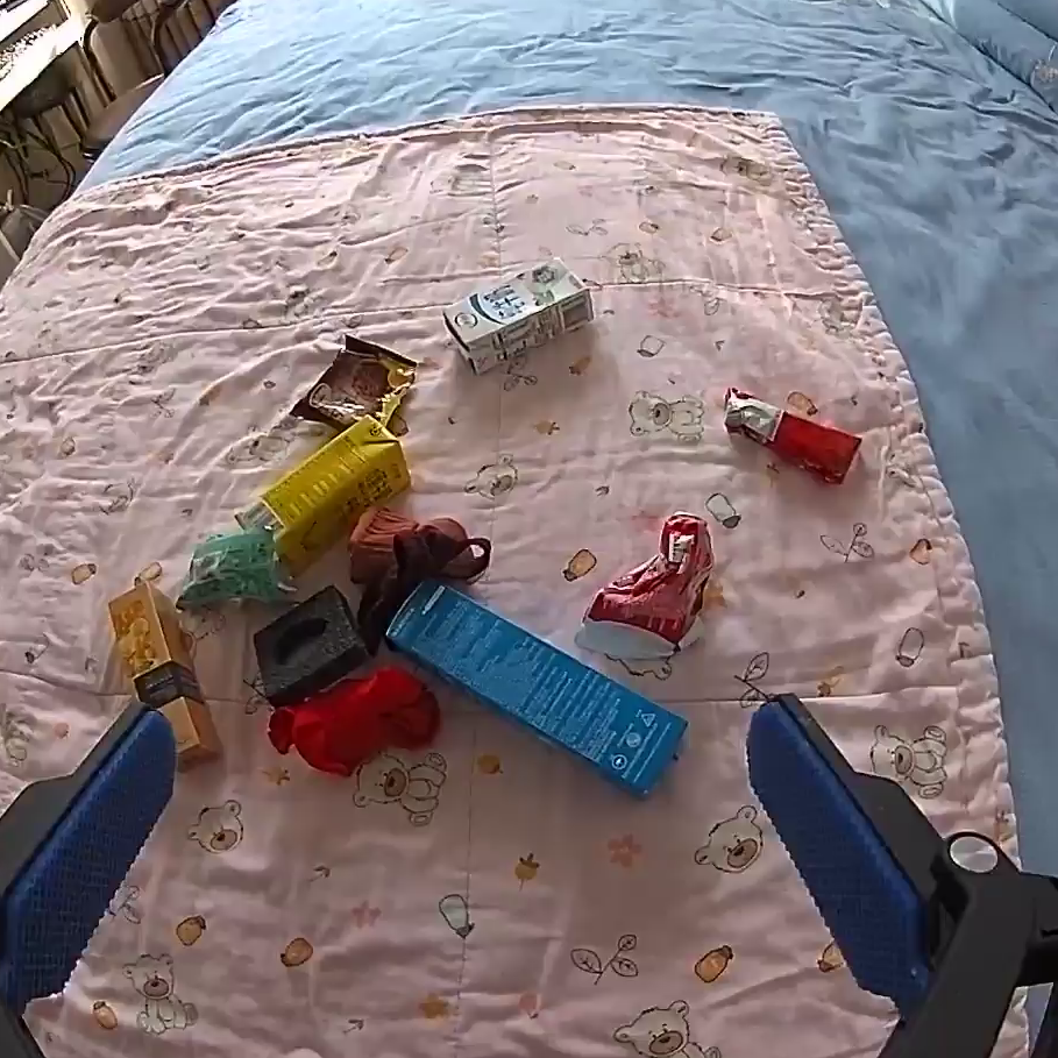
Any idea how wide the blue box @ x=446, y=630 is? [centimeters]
That'd be about 4.5 cm.
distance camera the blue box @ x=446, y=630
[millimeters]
407 mm.
